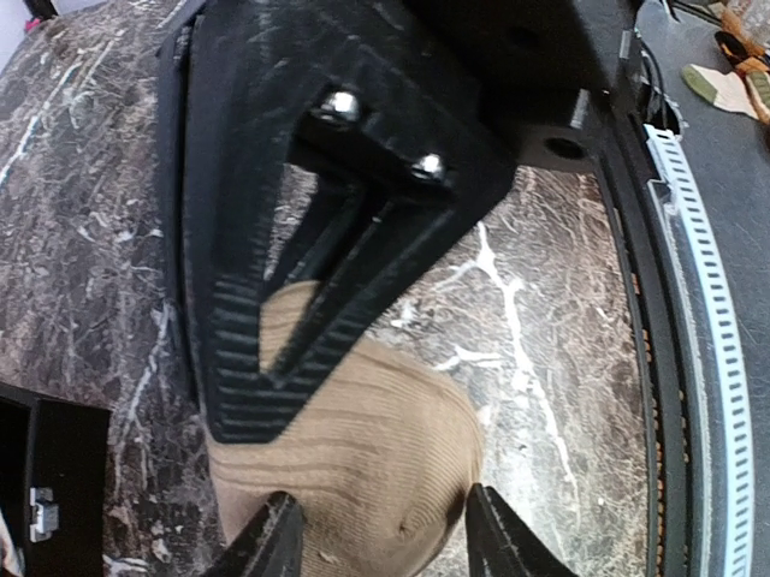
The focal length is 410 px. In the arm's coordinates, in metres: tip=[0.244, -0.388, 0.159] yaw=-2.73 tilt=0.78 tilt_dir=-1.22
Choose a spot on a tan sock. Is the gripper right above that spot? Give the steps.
Tan sock: at (378, 459)
Spot straight below the gripper: (385, 509)
Gap right in the picture: about -0.002 m
Gap up in the picture: about 0.013 m
Picture right, in the arm's axes = (cos(yaw), sin(yaw)) = (cos(-2.73), sin(-2.73)) = (-0.916, -0.400)
Picture up, in the arm's axes = (-sin(yaw), cos(yaw)) = (0.400, -0.916)
Move = gap right * picture right + gap up * picture up = -0.002 * (-0.916, -0.400) + 0.013 * (0.400, -0.916) = (0.007, -0.011) m
New position = tip + move = (0.244, -0.388) + (0.007, -0.011) = (0.251, -0.399) m
Distance to move = sqrt(0.007^2 + (-0.011)^2) = 0.013 m
Lined up (within 0.02 m)? 0.013 < 0.02, so yes
